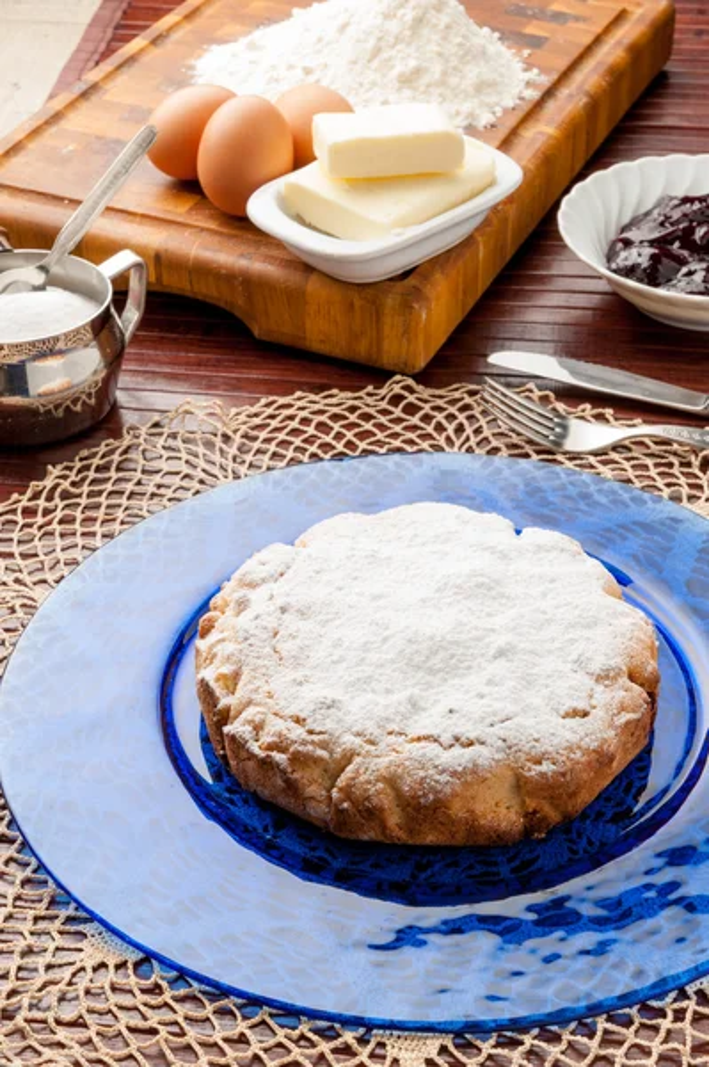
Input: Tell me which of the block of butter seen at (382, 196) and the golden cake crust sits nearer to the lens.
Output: The golden cake crust.
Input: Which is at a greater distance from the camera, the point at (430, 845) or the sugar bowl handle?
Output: The sugar bowl handle.
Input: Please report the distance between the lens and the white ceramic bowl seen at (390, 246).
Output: 961 millimeters.
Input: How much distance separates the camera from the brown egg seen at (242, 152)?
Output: 1025 millimeters.
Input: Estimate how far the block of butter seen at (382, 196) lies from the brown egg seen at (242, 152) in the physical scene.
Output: 87 millimeters.
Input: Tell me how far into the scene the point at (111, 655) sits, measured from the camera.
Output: 798 millimeters.
